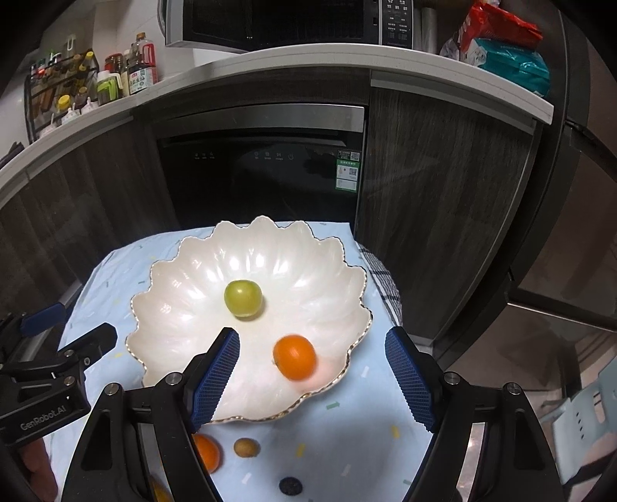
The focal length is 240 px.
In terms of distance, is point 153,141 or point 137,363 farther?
point 153,141

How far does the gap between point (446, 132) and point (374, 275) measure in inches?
11.01

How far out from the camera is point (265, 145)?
1.473 ft

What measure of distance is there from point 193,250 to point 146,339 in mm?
149

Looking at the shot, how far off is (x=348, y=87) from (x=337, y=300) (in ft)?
1.150

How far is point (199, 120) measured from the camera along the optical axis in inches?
17.43

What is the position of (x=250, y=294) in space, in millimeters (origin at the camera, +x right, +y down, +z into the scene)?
(-74, 34, 274)

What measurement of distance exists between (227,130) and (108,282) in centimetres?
40.7

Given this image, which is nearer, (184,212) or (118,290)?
(118,290)

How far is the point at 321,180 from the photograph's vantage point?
18.38 inches

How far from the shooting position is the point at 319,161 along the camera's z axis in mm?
439

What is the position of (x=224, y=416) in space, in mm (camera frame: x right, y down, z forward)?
(-75, 128, 163)

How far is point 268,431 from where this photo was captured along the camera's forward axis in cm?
19.6

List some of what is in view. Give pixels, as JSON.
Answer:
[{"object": "small dark fruit", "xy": [290, 485]}]

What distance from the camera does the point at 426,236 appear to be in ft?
1.520

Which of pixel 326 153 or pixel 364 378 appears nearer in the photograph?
pixel 364 378

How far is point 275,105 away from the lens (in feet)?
1.243

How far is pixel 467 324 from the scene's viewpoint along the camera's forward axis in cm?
51.0
